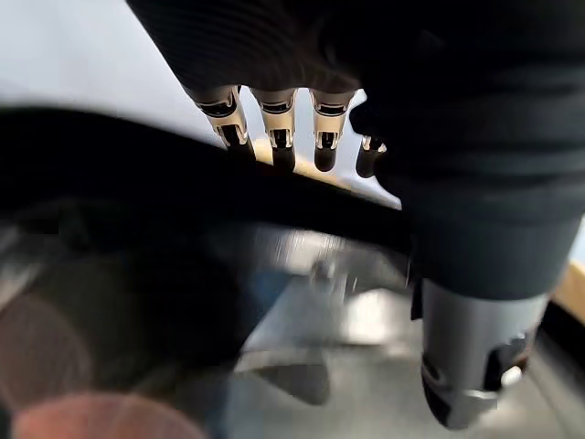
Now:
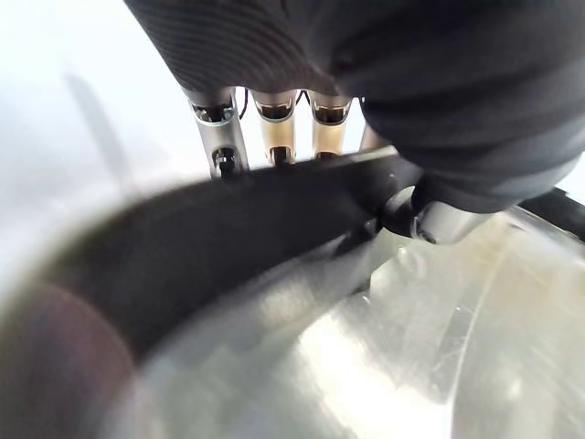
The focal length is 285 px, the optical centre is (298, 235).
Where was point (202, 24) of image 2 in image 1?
on the gripper
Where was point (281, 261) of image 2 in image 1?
[224, 212]
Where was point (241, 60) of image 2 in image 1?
on the gripper
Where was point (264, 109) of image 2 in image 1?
on the gripper
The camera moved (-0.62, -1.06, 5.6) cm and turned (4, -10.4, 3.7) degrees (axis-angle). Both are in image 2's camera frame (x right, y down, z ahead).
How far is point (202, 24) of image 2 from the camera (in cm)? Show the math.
Match in image 1: it moves with the camera, so can't triangulate
Estimated depth: about 6.6 cm
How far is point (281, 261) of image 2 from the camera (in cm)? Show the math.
Match in image 1: (224, 212)
Lens distortion: small
Without the rotation = (224, 212) rotated by (-4, 10.4, -3.7) degrees = (277, 235)
Parallax in y = 235 - 261 = -26 px
Pixels from centre = 235 - 235 = 0 px
Depth = (focal length * move down - pixels from centre * move ahead) / parallax = (285 * (-1.06) - 0 * 5.6) / (-26) = (-302.1 - 0) / (-26) = -302.1 / (-26) = 11.6 cm
